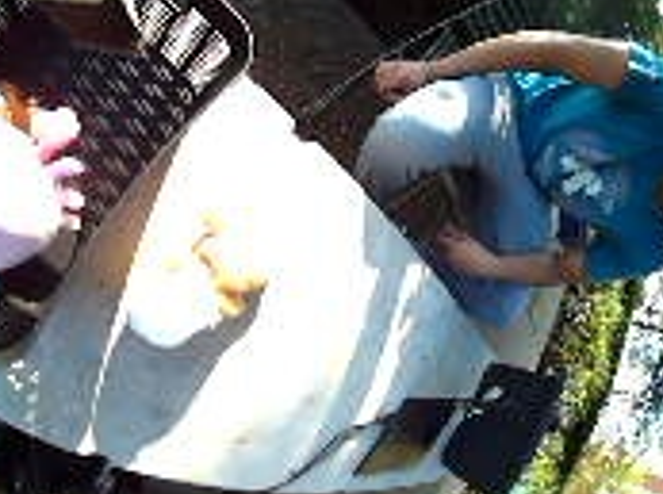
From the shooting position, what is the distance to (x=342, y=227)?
1.563 ft

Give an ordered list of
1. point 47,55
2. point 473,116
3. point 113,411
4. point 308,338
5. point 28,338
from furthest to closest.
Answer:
point 473,116 → point 308,338 → point 113,411 → point 47,55 → point 28,338

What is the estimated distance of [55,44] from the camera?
0.182 metres

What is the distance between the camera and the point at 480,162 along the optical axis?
2.169 ft

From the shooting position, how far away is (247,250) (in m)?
0.295

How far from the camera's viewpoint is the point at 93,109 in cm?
23.0

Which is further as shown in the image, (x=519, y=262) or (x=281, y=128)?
(x=519, y=262)

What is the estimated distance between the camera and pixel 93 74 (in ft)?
0.722

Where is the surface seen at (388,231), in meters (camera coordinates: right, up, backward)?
(0.109, 0.027, -0.548)

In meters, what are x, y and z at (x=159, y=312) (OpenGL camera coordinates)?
(-0.163, -0.065, -0.243)

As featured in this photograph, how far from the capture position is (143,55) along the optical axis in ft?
0.823

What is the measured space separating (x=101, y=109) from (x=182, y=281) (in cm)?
22.0

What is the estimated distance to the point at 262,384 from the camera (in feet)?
1.383

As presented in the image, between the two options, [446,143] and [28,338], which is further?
[446,143]

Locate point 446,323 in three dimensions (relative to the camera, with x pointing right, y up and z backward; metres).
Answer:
(0.305, -0.200, -0.737)

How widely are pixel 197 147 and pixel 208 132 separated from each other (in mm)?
26

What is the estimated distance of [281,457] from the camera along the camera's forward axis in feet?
1.564

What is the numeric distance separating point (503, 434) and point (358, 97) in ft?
4.416

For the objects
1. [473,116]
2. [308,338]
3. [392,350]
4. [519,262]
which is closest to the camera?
[308,338]

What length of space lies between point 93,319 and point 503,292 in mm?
922

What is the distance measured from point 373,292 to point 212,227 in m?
0.344

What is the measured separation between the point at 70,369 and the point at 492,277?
0.862 m

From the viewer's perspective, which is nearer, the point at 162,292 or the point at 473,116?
the point at 162,292
